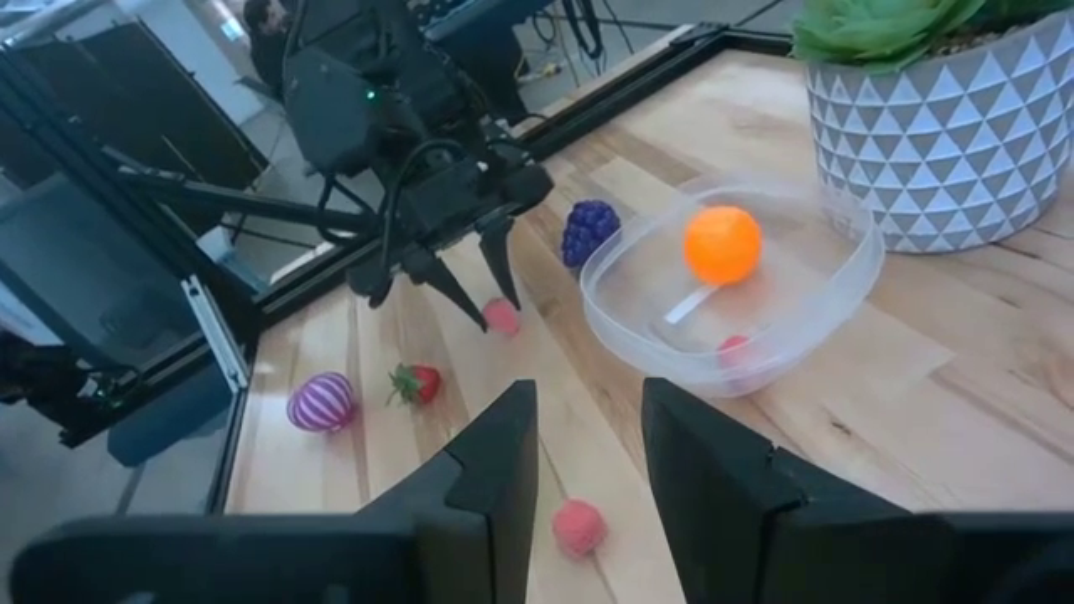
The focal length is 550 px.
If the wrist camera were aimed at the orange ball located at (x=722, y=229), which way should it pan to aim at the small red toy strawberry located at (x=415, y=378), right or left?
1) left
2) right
1
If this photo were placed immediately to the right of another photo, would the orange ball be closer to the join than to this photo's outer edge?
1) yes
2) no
2
